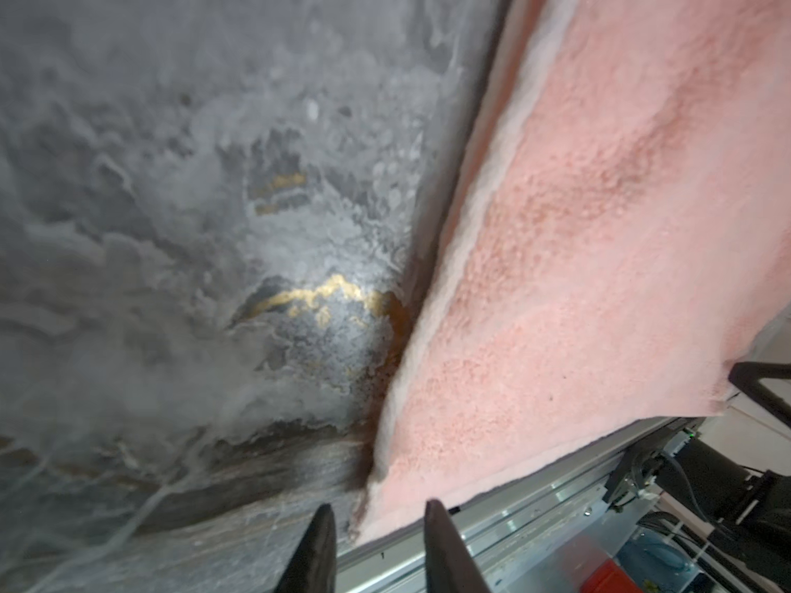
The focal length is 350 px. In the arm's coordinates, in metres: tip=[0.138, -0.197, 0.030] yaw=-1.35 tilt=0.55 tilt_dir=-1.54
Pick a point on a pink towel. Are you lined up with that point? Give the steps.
Pink towel: at (679, 146)
Going straight down, the gripper lands at: (342, 464)
Gap right in the picture: about 0.082 m
Gap up in the picture: about 0.083 m
Picture right, in the arm's axes = (cos(yaw), sin(yaw)) = (cos(-1.35), sin(-1.35)) = (0.219, -0.976)
Picture up, in the arm's axes = (-sin(yaw), cos(yaw)) = (0.976, 0.219)
Move = gap right * picture right + gap up * picture up = 0.082 * (0.219, -0.976) + 0.083 * (0.976, 0.219) = (0.099, -0.062) m
Target = tip + move = (0.138, -0.197) + (0.099, -0.062) = (0.237, -0.259) m
Length of the move = sqrt(0.099^2 + (-0.062)^2) = 0.117 m
Lined up (within 0.02 m)? 0.117 >= 0.02, so no
